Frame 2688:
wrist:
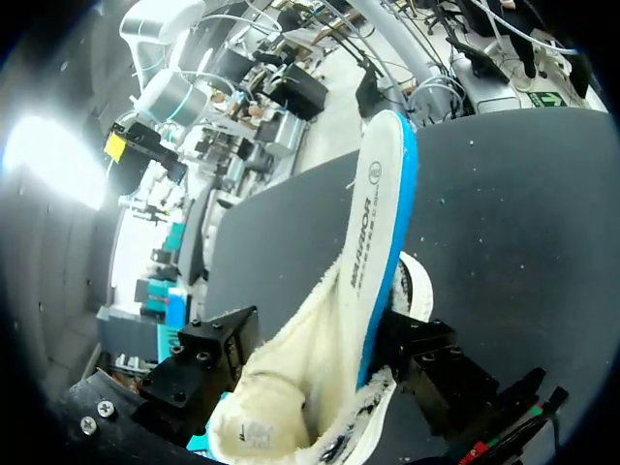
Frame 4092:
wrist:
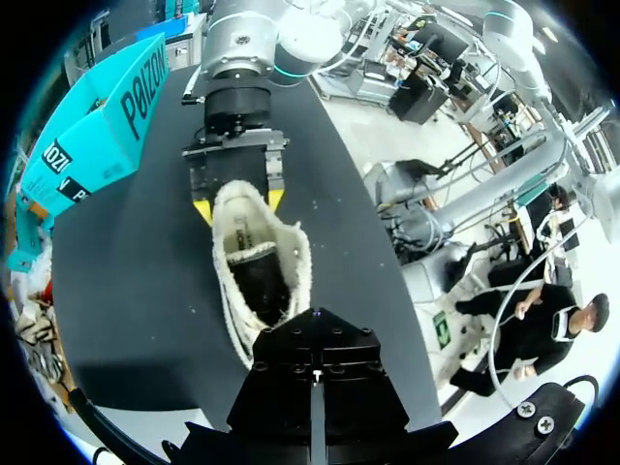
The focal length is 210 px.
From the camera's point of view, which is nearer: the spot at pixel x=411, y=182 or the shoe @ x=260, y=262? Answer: The shoe @ x=260, y=262.
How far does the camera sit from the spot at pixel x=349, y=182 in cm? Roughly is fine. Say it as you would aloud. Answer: Thirty-six centimetres.
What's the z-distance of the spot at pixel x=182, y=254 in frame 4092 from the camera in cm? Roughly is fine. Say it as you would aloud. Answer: Twenty-three centimetres.
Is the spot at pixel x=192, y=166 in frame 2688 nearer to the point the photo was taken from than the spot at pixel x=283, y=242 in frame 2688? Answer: No.
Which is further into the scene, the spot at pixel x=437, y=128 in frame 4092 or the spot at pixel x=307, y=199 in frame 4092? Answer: The spot at pixel x=437, y=128 in frame 4092.
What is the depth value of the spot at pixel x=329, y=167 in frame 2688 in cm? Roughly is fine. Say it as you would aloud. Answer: Twenty-seven centimetres.
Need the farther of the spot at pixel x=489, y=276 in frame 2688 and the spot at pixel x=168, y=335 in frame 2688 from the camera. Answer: The spot at pixel x=168, y=335 in frame 2688.
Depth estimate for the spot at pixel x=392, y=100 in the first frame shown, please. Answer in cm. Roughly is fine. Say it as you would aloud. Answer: Seventy-four centimetres.
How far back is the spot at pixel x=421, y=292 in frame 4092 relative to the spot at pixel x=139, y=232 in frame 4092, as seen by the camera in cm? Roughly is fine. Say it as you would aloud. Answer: Sixty-nine centimetres.
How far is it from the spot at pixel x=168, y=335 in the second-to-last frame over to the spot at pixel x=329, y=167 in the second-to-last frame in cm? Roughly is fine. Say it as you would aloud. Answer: Fifty-seven centimetres.
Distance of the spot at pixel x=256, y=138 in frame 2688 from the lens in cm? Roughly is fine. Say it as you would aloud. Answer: One hundred sixty-seven centimetres.
